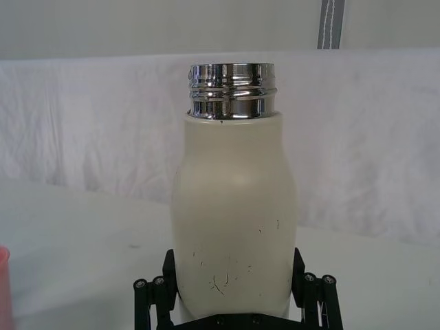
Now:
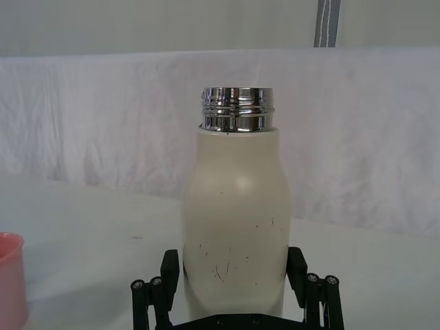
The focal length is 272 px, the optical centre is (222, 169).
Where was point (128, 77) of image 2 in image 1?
[128, 80]
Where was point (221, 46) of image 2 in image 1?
[222, 48]
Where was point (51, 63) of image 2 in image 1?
[50, 66]
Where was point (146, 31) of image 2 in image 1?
[147, 34]
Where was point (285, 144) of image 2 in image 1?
[288, 149]
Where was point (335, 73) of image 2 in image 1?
[340, 76]
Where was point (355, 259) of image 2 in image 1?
[361, 271]
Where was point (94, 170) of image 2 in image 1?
[93, 174]
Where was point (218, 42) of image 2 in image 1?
[219, 45]
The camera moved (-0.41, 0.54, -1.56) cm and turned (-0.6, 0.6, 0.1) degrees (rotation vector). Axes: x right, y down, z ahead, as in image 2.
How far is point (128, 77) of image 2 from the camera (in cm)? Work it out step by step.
Match in image 1: (128, 80)
Lens distortion: small
With the camera's turn undone = (128, 80) rotated by (0.6, -0.6, -0.1) degrees = (124, 77)
Shift in x = 124 - 128 = -4 px, too small to triangulate
Depth by eye ≈ 61.7 cm
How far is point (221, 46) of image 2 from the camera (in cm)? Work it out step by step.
Match in image 1: (222, 48)
Lens distortion: small
With the camera's turn undone = (222, 48) rotated by (0.6, -0.6, -0.1) degrees = (219, 45)
Shift in x = 219 - 221 = -2 px, too small to triangulate
Depth by eye ≈ 78.1 cm
